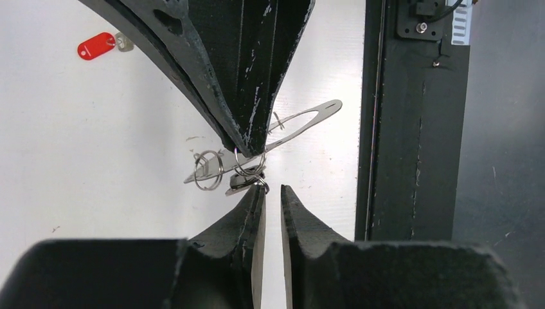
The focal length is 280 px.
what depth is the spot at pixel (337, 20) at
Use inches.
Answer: 15.0 in.
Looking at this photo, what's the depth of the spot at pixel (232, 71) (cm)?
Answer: 11.4 cm.
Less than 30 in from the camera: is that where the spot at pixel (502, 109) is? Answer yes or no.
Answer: Yes.
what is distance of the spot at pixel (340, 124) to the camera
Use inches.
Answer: 15.4 in.
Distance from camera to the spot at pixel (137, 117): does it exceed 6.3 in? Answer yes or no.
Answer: Yes.
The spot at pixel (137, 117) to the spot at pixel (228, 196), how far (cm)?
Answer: 15.8 cm.
